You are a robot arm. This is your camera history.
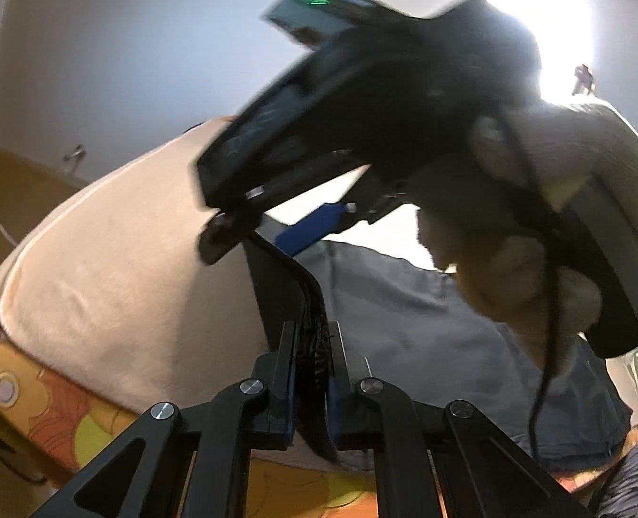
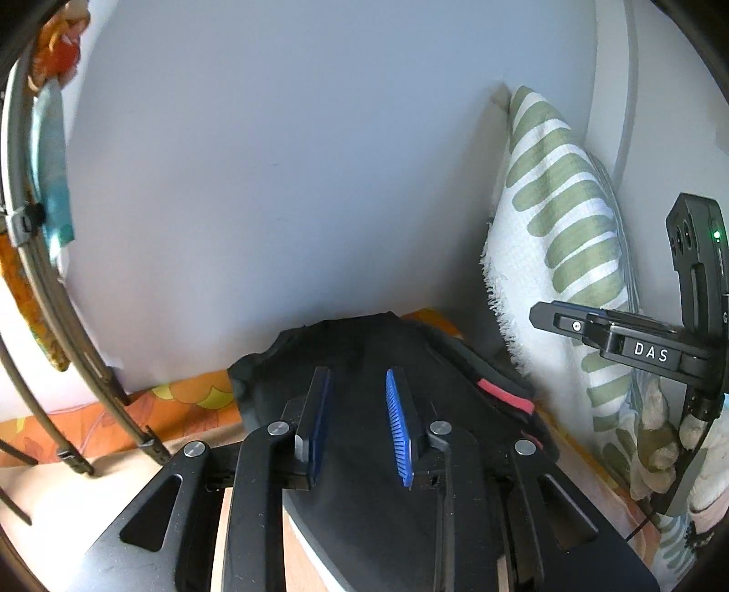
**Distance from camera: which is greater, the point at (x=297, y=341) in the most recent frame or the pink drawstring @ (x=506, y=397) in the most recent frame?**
That would be the point at (x=297, y=341) in the most recent frame.

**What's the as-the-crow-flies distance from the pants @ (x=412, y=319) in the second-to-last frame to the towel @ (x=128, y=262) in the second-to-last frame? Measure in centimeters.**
approx 22.0 cm

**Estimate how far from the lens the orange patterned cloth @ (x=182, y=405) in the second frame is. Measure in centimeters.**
Estimated at 25.6 cm.

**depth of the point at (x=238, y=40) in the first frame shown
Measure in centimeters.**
It's roughly 45.2 cm from the lens.

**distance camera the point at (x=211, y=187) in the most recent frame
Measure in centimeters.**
Somewhere near 19.3 cm.

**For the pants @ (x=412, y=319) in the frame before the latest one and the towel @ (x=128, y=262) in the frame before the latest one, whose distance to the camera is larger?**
I think the pants.

